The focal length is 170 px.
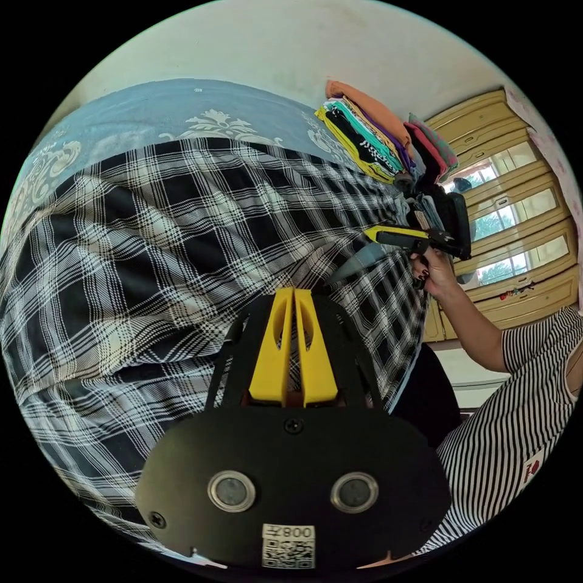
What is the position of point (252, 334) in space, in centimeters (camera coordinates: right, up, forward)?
(-2.0, -2.2, 8.7)

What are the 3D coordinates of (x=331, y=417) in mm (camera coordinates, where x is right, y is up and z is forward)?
(13, -42, 47)

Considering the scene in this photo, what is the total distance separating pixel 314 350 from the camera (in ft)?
0.259

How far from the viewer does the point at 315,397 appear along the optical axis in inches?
2.39

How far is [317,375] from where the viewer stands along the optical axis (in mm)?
68

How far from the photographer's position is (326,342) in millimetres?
83

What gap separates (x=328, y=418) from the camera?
46 mm

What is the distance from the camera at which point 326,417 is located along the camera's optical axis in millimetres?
47

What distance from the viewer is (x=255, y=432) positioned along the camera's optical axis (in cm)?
4.3

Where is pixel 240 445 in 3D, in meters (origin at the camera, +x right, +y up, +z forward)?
(-0.016, -0.048, 0.039)

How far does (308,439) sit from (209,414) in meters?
0.035

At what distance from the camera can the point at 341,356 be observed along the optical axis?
2.98 inches

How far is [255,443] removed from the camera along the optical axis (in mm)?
40
